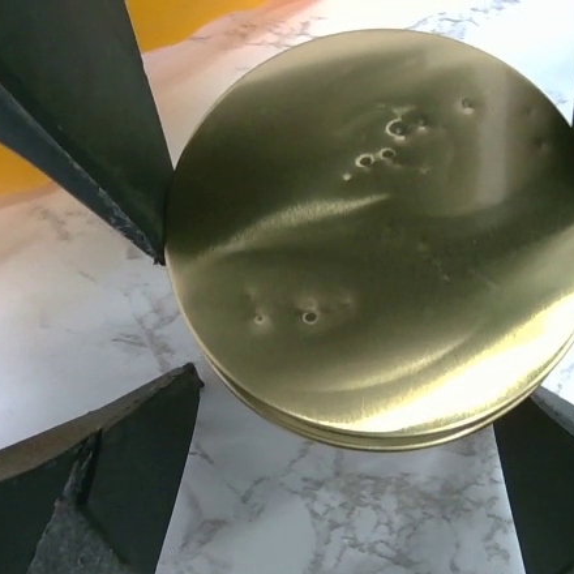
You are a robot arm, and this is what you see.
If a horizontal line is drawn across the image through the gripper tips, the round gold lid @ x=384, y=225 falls above it.
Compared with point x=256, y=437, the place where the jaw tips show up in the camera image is higher.
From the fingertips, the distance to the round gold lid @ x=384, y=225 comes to 6.8 centimeters.
